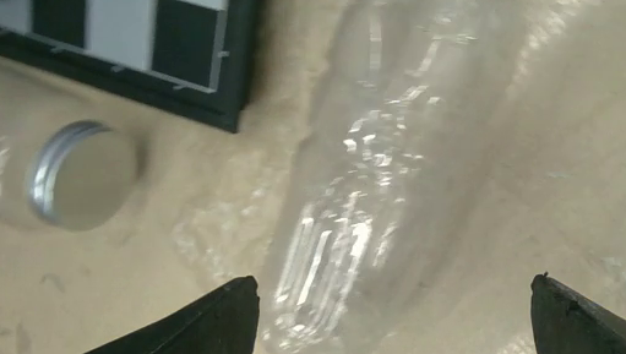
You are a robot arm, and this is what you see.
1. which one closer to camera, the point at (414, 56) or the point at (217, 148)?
the point at (414, 56)
